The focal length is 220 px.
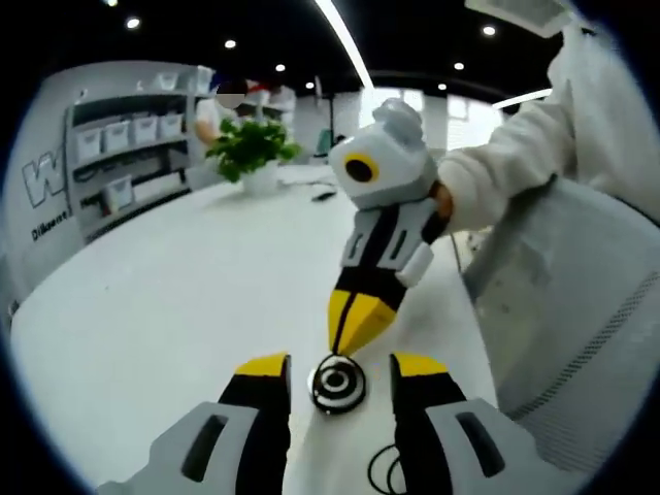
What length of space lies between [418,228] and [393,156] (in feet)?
0.181

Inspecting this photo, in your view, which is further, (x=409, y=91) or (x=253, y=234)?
(x=409, y=91)

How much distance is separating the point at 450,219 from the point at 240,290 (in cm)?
26.0

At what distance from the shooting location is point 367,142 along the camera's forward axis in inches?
5.61

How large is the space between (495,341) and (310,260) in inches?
11.04

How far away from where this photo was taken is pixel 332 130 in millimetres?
1900

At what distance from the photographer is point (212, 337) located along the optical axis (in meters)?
0.192

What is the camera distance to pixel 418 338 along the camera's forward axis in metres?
0.195

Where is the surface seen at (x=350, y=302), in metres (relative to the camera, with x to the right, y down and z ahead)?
(0.011, 0.037, 0.161)

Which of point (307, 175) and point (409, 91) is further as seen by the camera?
point (409, 91)

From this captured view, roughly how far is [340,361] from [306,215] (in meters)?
0.426

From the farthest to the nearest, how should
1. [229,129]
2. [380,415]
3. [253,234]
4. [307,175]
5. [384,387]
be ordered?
1. [307,175]
2. [229,129]
3. [253,234]
4. [384,387]
5. [380,415]

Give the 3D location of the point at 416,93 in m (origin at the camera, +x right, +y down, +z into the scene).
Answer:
(1.847, -3.688, 3.815)

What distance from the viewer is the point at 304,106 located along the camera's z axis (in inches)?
169.29

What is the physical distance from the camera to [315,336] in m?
0.203

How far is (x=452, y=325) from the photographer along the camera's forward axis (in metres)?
0.205

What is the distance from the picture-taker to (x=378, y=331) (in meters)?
0.145

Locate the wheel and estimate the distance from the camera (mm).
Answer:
(339, 385), 137 mm
